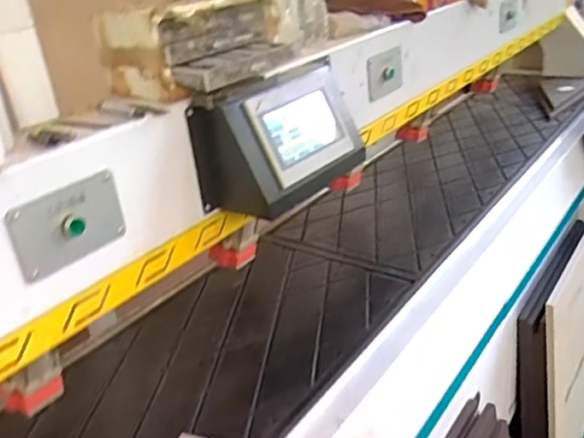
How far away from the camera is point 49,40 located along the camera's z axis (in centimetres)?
248.0

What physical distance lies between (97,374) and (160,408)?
0.639 feet

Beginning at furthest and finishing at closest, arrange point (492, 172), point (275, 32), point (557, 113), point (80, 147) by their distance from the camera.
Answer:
point (557, 113) → point (492, 172) → point (275, 32) → point (80, 147)

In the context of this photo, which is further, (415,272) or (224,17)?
(415,272)

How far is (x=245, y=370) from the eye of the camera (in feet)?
3.486

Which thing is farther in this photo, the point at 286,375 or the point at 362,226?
the point at 362,226

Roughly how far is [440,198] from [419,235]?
0.269m

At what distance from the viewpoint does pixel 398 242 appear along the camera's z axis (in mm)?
1402

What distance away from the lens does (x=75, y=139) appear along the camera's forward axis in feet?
2.543

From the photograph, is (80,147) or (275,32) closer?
(80,147)

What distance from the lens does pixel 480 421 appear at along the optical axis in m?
1.295

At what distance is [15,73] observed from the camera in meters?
1.907

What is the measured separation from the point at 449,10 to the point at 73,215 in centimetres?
123.1

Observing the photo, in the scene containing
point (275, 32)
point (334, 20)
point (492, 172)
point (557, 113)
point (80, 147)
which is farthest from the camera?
point (557, 113)

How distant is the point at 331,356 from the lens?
3.621 feet

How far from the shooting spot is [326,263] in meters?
1.356

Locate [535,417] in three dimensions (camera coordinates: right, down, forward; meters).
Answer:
(0.664, 0.541, 1.626)

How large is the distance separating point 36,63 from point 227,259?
1.102 m

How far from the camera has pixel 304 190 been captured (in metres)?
0.972

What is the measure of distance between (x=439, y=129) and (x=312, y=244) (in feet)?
2.995

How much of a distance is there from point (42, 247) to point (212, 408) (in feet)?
1.294

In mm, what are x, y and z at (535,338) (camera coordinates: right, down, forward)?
(617, 301, 1501)

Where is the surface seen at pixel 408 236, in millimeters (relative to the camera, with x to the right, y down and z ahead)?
(276, 41, 1409)
